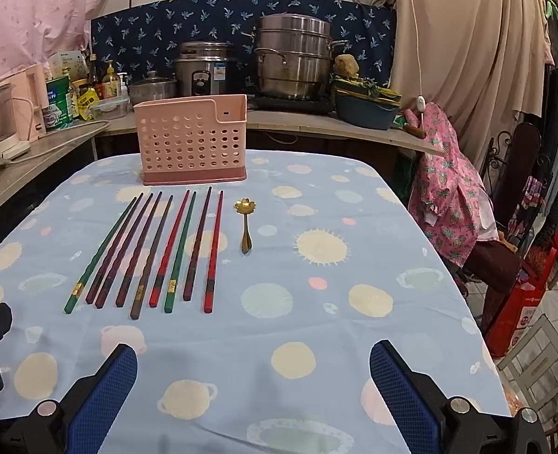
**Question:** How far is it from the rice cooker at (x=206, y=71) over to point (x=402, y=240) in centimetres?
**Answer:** 91.9

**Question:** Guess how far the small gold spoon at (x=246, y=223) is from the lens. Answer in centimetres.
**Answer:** 37.3

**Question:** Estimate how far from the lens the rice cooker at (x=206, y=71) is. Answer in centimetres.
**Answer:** 92.9

